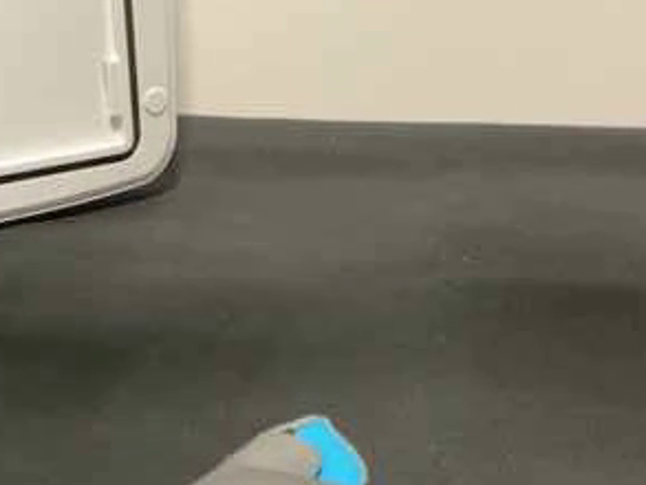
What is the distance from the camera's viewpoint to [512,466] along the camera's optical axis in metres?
0.362

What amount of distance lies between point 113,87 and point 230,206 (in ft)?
0.330

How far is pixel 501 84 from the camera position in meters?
0.752

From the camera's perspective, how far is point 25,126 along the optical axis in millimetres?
574

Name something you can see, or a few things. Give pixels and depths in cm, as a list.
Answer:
- matte black desk (534,371): 42.9 cm

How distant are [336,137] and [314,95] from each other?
4.8cm

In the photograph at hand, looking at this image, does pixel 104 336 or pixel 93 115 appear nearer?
pixel 104 336

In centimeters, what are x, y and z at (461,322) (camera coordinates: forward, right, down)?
(46.9, 6.3, 3.8)

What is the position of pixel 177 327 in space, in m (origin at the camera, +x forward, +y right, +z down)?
(0.458, -0.068, 0.039)

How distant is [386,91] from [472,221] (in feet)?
0.657

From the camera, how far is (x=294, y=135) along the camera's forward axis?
0.749m

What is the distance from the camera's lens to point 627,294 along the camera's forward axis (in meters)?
0.501

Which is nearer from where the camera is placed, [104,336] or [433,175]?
[104,336]

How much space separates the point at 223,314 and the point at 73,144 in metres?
0.186

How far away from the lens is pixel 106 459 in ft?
1.162

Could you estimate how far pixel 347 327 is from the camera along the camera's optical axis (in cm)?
46.2

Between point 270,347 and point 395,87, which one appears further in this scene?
point 395,87

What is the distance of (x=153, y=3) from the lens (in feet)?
1.954
